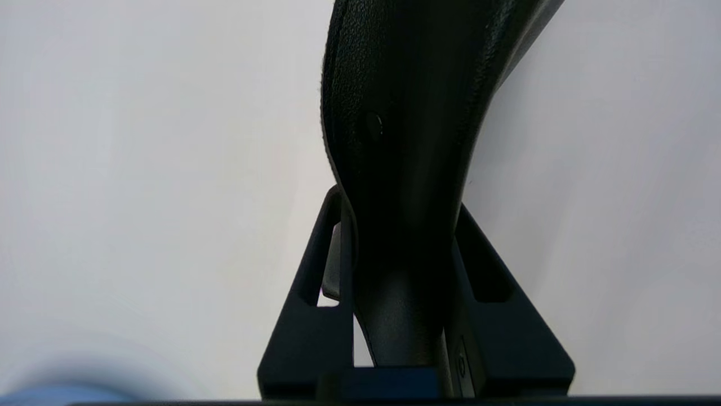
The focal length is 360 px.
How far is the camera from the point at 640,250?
20.0 centimetres

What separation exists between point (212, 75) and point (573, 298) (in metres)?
0.241

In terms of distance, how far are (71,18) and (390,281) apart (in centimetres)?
23.6

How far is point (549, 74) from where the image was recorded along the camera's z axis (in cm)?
18.5

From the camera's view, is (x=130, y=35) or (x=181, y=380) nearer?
(x=130, y=35)

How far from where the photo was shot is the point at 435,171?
0.261 ft

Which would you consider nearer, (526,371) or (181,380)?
(526,371)

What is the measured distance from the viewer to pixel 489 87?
71 mm

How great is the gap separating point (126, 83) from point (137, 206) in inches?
2.86

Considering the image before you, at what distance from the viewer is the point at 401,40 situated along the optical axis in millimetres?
72

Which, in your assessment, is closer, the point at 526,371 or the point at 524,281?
the point at 526,371

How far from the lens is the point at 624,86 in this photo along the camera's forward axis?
183mm

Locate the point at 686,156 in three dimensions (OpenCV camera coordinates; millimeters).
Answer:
(167, -27, 188)

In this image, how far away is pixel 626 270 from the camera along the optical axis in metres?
0.203

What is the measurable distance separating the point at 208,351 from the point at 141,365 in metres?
0.052

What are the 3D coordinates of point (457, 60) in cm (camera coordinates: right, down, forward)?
(1.8, -2.9, 7.0)

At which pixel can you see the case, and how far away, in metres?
(406, 101), 0.076 metres

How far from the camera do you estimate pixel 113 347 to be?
0.248 m
